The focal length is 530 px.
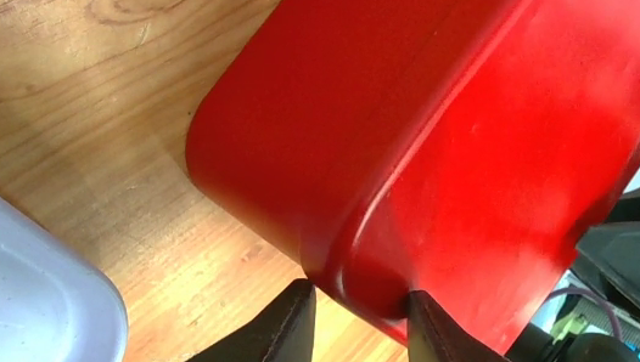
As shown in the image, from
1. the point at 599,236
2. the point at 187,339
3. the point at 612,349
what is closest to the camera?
the point at 187,339

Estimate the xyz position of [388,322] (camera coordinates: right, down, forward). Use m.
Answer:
(0.018, 0.038, 0.137)

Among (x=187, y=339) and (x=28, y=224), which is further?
(x=187, y=339)

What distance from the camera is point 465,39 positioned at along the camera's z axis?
0.12m

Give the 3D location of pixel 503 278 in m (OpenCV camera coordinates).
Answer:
(0.067, 0.036, 0.185)

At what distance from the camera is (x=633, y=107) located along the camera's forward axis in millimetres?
202

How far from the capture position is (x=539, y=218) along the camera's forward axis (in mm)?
184

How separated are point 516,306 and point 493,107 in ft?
0.40

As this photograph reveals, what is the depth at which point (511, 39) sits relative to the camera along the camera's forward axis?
11.8cm

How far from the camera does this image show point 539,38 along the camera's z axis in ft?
0.41

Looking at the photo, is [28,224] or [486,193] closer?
[28,224]

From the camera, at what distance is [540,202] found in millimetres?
176

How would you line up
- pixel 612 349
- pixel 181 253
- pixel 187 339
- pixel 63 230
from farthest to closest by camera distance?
pixel 612 349
pixel 187 339
pixel 181 253
pixel 63 230

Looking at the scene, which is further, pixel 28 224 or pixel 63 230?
pixel 63 230

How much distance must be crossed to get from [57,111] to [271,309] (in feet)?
0.20

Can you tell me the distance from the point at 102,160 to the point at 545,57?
0.11m

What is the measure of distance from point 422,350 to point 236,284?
10.4 centimetres

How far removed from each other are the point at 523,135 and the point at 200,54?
8.8 cm

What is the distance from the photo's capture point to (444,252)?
0.465 feet

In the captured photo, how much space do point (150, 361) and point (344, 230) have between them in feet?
0.34

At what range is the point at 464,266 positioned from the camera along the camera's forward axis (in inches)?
6.13

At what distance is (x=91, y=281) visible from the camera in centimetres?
12.6

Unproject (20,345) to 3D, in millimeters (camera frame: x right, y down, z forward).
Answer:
(-74, 41, 132)
